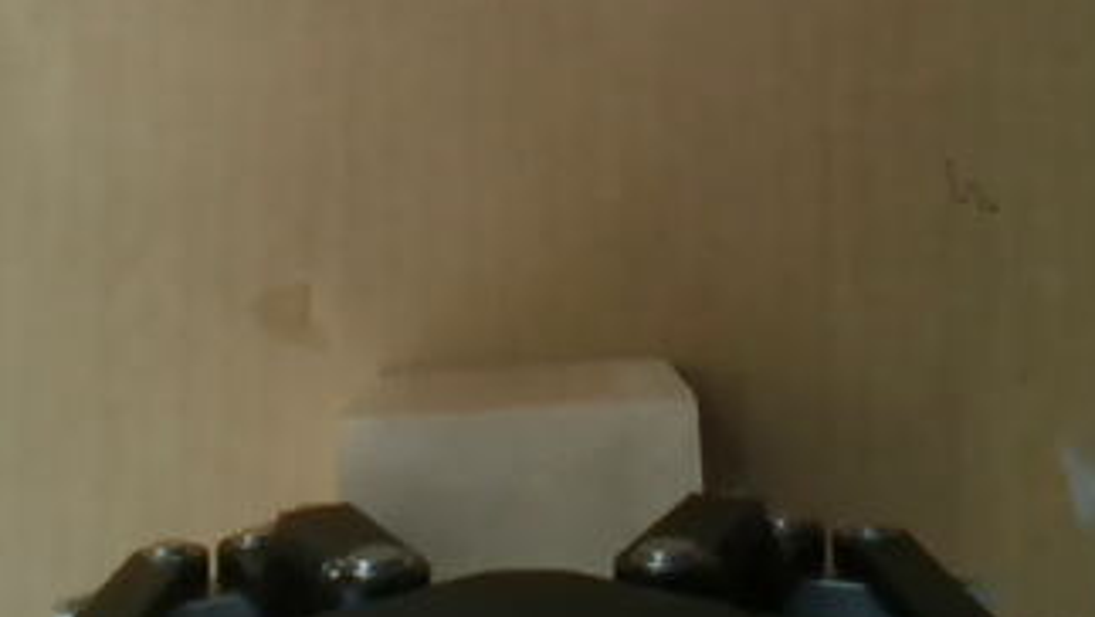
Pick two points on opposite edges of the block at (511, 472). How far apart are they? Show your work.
True span ≈ 5.7 cm
Opposite edges: (339, 483), (698, 462)
Span in pixels = sqrt((698 - 339)^2 + (483 - 462)^2) = 360 px
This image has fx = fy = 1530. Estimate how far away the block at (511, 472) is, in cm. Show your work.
Depth = focal length * true span / span in pixels = 1530 * 5.7 / 360 = 24.2 cm
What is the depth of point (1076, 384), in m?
0.306
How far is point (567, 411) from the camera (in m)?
0.245
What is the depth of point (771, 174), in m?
0.308
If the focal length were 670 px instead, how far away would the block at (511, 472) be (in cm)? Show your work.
Depth = focal length * true span / span in pixels = 670 * 5.7 / 360 = 10.6 cm
